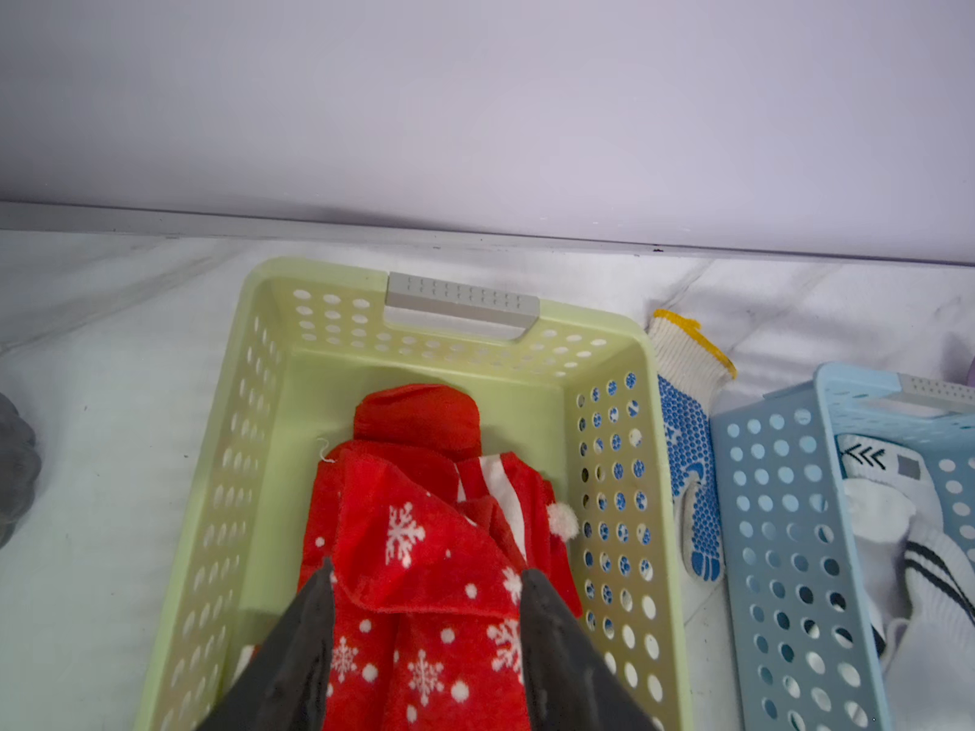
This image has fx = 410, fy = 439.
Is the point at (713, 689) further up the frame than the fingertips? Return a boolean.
false

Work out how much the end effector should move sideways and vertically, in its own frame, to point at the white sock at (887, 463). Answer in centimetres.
right 33.9 centimetres / down 11.4 centimetres

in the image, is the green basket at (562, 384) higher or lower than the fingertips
higher

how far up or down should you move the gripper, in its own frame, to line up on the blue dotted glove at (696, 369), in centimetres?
down 5.8 centimetres

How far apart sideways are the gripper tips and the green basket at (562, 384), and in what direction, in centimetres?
right 9.0 centimetres

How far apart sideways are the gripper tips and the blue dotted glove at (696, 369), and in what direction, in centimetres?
right 19.8 centimetres

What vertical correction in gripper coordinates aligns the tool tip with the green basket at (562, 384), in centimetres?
down 5.5 centimetres

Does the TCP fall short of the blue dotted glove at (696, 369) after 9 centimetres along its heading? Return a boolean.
true

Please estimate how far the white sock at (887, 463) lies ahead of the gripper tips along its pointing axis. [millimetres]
177 millimetres

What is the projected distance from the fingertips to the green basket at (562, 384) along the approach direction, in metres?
0.185 metres

